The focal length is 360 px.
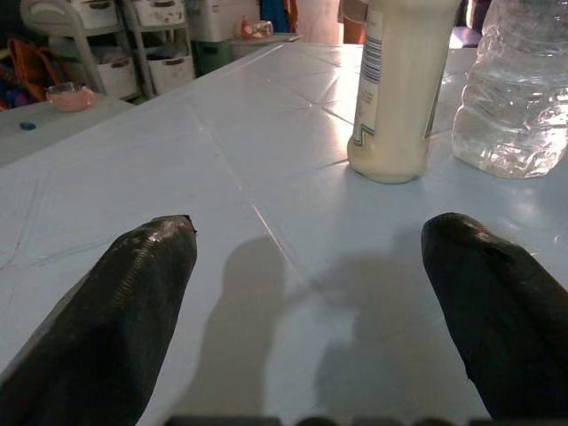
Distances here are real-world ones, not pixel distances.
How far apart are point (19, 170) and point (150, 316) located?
23.2cm

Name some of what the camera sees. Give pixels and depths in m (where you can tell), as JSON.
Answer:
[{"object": "water bottle", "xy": [514, 90]}, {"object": "cream bottle", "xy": [399, 90], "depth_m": 0.183}]

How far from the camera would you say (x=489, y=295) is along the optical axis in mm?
71

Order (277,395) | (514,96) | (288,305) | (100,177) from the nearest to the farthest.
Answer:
(277,395)
(288,305)
(514,96)
(100,177)

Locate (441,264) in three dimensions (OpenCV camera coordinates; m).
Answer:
(0.039, 0.013, 0.090)

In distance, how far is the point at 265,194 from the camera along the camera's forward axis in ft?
0.685

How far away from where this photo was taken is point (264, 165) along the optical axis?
0.795 feet

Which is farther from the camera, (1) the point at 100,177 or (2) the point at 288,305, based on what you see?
(1) the point at 100,177

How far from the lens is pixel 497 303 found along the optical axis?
2.69 inches

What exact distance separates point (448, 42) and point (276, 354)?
0.167m

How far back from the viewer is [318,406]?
0.105 m

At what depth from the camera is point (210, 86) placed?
438 mm

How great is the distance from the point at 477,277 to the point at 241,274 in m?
0.098

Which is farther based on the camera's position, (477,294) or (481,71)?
(481,71)

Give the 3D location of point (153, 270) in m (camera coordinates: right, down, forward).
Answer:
(-0.027, 0.012, 0.073)

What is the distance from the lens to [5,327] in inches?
5.13

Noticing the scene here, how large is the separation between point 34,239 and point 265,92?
295 mm

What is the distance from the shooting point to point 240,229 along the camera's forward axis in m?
0.180
